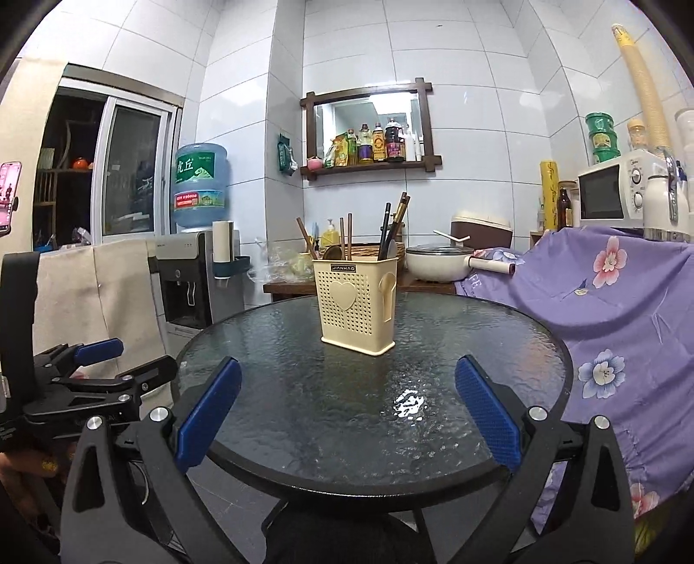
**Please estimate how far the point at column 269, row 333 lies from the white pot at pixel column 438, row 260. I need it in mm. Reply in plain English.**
I get 654mm.

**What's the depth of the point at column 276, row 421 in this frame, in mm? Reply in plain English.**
The depth is 267mm.

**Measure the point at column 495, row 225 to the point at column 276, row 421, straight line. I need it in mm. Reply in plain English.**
Roughly 1145mm.

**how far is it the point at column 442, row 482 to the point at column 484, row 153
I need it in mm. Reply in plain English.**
About 1486mm, straight-line.

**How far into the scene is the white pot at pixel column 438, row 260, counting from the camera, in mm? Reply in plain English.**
Close to 930mm.

